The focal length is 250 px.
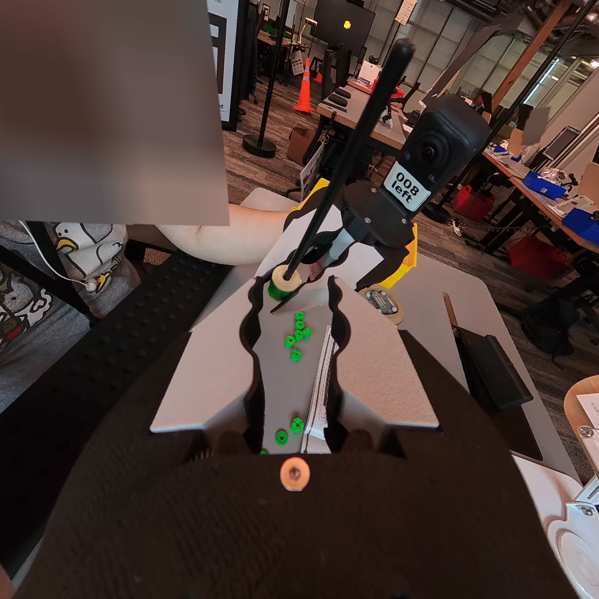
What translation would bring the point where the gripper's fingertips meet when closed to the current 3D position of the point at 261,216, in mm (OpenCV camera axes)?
(-59, -118, 245)

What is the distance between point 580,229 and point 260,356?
230.3 cm

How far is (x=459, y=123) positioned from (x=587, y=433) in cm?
37.6

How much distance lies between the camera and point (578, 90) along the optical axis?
15.922 ft

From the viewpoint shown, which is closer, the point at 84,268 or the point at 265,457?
the point at 265,457

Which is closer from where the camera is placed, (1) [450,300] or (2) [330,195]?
(2) [330,195]

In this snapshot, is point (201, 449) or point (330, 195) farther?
point (330, 195)

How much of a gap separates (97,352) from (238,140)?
309.4 cm

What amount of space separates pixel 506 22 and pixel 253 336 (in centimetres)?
840.9

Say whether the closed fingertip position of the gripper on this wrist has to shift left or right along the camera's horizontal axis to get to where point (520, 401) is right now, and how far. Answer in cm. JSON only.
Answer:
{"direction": "right", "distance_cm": 37.7}

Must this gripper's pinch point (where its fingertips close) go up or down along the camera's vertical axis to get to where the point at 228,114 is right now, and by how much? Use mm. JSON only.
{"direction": "up", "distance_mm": 542}

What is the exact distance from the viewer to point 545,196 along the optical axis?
7.399ft

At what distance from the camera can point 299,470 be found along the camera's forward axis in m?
0.052

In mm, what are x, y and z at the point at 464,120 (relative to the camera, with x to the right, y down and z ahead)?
(105, -113, 159)

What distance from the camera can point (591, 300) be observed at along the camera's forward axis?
2.233 meters

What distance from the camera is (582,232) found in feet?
5.258

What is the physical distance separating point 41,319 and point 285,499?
38.3 centimetres

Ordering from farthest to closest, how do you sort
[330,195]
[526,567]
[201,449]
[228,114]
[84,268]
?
1. [228,114]
2. [84,268]
3. [330,195]
4. [201,449]
5. [526,567]

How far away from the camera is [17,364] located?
29.4cm

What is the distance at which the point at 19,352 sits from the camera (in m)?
0.290

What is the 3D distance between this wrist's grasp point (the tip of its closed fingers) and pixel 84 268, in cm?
33.3

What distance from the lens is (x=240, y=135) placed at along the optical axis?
2.893 m

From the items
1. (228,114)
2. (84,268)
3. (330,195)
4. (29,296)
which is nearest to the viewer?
(330,195)

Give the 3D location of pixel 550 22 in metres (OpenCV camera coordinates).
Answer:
(4.360, -4.799, 4.360)

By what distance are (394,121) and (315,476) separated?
2424mm

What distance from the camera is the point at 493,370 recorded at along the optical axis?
476 mm

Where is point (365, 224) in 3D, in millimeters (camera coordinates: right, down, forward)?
(55, -63, 209)
